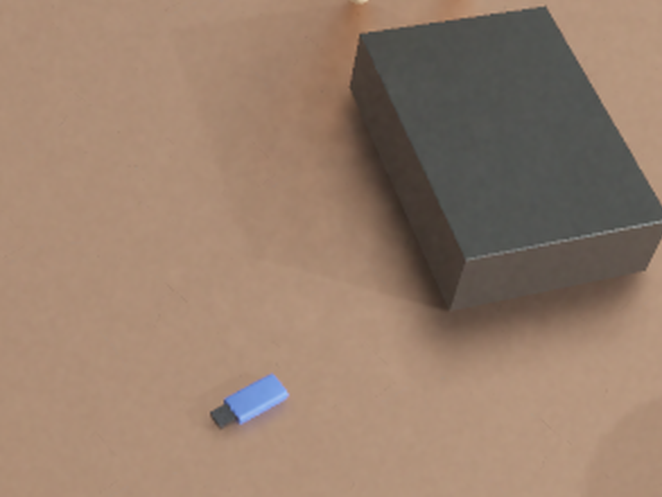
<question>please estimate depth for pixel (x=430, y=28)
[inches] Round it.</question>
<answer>39in</answer>
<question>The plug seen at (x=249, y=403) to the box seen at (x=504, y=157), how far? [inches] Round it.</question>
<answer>9in</answer>
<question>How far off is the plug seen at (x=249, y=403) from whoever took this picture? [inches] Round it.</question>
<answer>33in</answer>
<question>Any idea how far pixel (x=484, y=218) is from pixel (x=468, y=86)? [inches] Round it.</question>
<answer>4in</answer>
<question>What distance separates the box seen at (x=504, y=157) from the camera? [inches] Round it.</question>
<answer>37in</answer>
